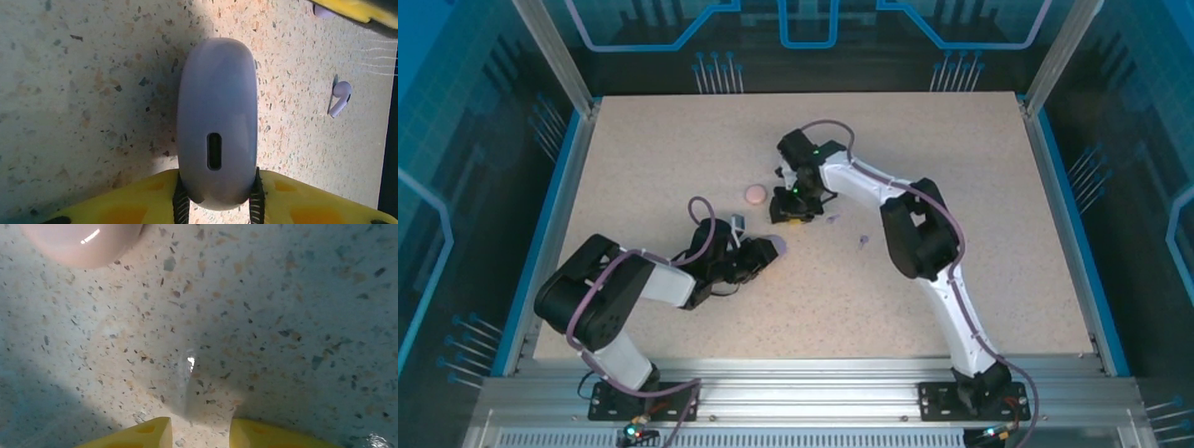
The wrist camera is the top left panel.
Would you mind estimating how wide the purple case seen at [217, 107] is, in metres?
0.020
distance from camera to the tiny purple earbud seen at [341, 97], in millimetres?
249
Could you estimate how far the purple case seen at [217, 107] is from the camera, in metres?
0.073
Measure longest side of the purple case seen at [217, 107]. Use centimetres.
4.5
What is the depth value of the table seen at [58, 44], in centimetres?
6.9
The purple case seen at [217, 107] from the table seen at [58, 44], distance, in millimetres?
39
